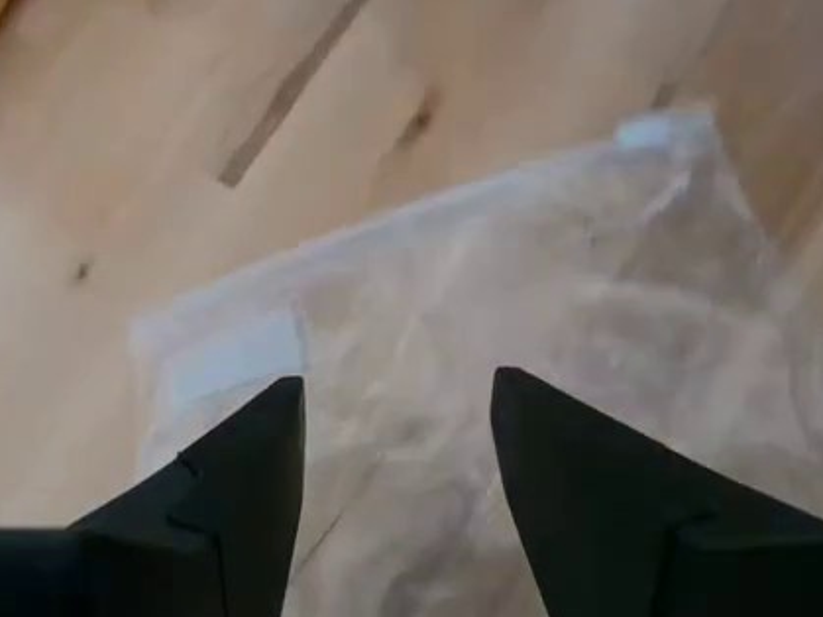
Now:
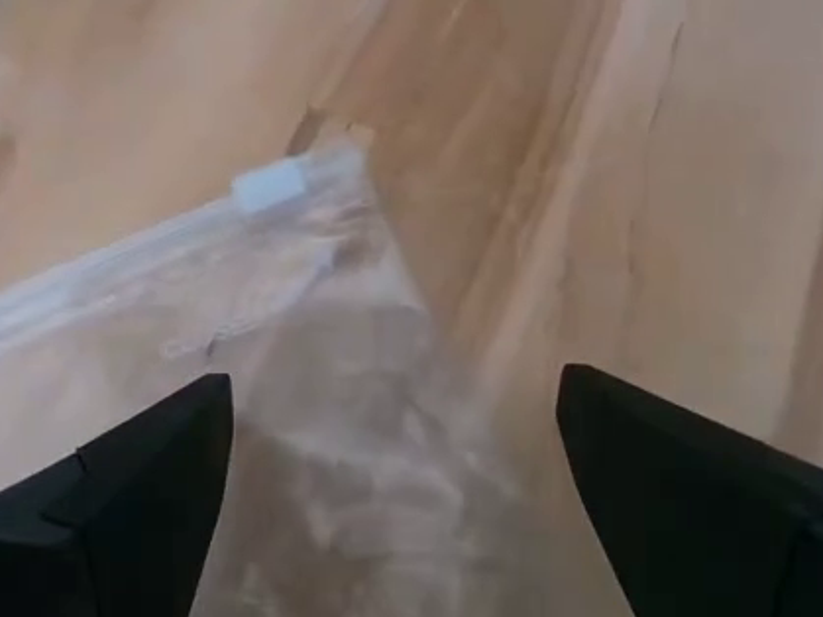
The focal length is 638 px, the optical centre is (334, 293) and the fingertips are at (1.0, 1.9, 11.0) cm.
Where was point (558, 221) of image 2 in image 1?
out of view
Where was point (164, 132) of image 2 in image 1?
[557, 90]
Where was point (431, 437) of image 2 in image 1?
[760, 299]
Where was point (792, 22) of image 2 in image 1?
out of view
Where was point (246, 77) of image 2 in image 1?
[619, 53]
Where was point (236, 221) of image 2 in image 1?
[616, 154]
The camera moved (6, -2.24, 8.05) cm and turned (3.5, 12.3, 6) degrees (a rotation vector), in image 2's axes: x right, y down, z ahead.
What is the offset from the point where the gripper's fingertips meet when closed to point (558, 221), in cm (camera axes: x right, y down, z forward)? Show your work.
Same point in image 1: out of view, so can't triangulate
Depth by eye ≈ 12.7 cm
Right of the camera = (x − centre x) × depth ÷ focal length = (558 − 334) × 12.7 ÷ 638 = 4.5 cm
Down from the camera = (y − centre y) × depth ÷ focal length = (221 − 293) × 12.7 ÷ 638 = -1.4 cm
From the fingertips = (right, down, depth) − fingertips = (4.5, -1.4, 12.7) − (1.0, 1.9, 11.0) = (3.5, -3.3, 1.7) cm
If I closed now, would that point be between the fingertips? no
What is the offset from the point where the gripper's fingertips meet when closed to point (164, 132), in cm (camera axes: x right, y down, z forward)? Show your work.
Same point in image 1: (557, 90)
Lens distortion: small
With the camera's turn undone = (557, 90) rotated by (-3.5, -12.3, -6) degrees = (391, 127)
Shift in x = 391 − 164 = 227 px
Pixels from centre = 391 − 334 = 57 px
Depth = (focal length × move right − pixels from centre × move ahead) ÷ shift = (638 × 6 − 57 × 8.05) ÷ 227 = (3828 − 458.85) ÷ 227 = 3369.15 ÷ 227 = 14.8 cm
Right of the camera = (x − centre x) × depth ÷ focal length = (164 − 334) × 14.8 ÷ 638 = -3.9 cm
Down from the camera = (y − centre y) × depth ÷ focal length = (132 − 293) × 14.8 ÷ 638 = -3.7 cm
From the fingertips = (right, down, depth) − fingertips = (-3.9, -3.7, 14.8) − (1.0, 1.9, 11.0) = (-4.9, -5.6, 3.8) cm
If I closed now, would that point be between the fingertips? no
